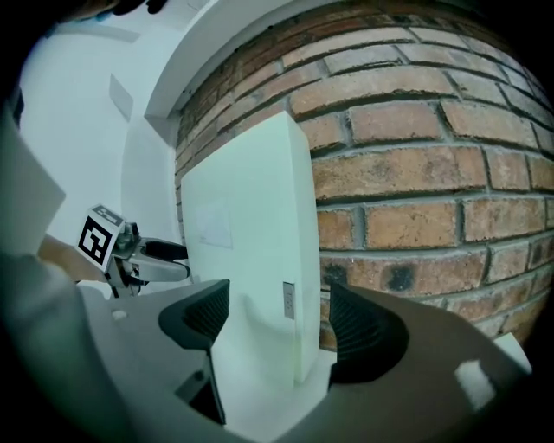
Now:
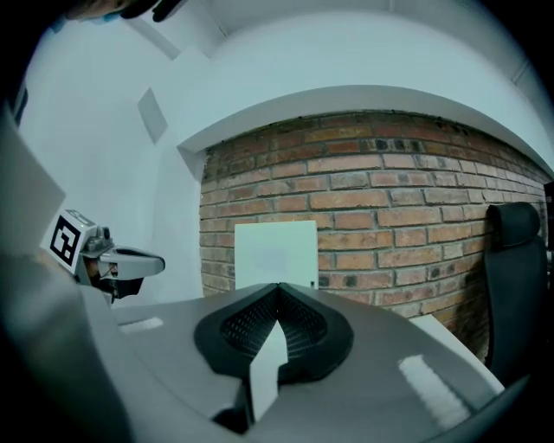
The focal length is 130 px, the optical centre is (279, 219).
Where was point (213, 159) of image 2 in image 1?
[184, 117]
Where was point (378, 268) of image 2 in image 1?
[464, 244]
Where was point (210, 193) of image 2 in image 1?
[181, 155]
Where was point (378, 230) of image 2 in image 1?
[456, 144]
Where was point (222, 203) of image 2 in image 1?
[189, 161]
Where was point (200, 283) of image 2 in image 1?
hidden
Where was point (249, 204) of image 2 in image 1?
[210, 148]
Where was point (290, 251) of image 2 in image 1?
[235, 201]
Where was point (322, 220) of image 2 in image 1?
[321, 130]
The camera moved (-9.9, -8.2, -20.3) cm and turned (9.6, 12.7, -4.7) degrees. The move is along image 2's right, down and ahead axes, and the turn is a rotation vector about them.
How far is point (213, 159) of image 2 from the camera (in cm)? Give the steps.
In image 1: (184, 117)
Lens distortion: too large to triangulate
Depth by eye ≈ 53.5 cm
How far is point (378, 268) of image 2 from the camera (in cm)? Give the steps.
In image 1: (464, 244)
Lens distortion: too large to triangulate
Depth by eye ≈ 30.0 cm
